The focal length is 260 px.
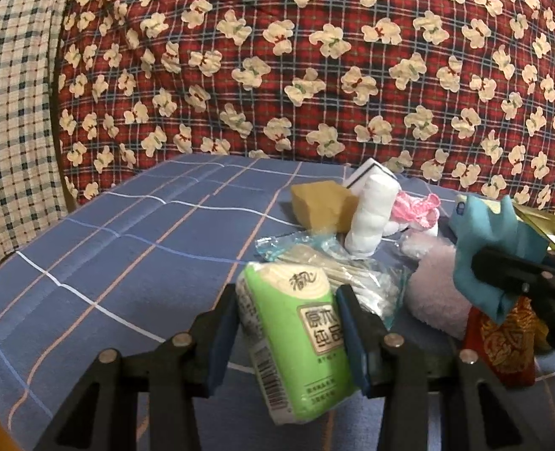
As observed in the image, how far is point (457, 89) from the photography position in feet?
1.214

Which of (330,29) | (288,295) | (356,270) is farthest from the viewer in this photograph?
(330,29)

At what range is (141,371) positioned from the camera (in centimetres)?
6.5

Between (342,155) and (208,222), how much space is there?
33.7 cm

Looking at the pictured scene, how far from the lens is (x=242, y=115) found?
19.59 inches

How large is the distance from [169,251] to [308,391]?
189 millimetres

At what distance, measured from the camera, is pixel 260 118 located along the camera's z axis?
494mm

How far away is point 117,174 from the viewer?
633 millimetres

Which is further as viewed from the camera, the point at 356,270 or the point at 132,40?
the point at 132,40

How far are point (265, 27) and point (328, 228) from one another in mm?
410

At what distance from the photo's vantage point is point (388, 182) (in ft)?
0.689

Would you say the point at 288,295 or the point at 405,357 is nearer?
the point at 405,357

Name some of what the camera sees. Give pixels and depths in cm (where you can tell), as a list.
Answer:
- tan sponge block (321, 207): 25.2 cm
- white gauze roll (370, 215): 21.9 cm
- blue-and-white checked cloth (4, 114)

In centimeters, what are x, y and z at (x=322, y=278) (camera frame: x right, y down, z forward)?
(2.1, 2.4, 11.7)

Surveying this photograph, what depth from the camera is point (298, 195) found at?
0.271 m

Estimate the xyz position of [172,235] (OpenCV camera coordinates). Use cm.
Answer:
(-11.0, 1.0, 25.3)

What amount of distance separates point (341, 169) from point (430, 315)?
38.3 centimetres

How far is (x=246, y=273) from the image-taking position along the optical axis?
10.5 centimetres
